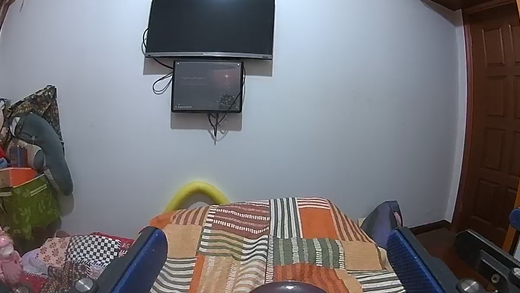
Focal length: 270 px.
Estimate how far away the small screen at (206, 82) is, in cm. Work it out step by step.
Real size ≈ 27.9 cm
Endpoints: (206, 112), (207, 60)
Apparent size = √((207 − 206)² + (112 − 60)²) = 52 px
Depth = focal length × real size / apparent size = 270 × 27.9 / 52 = 144.9 cm
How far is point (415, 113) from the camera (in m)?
1.775
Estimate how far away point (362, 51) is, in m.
1.602
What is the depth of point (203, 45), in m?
1.305
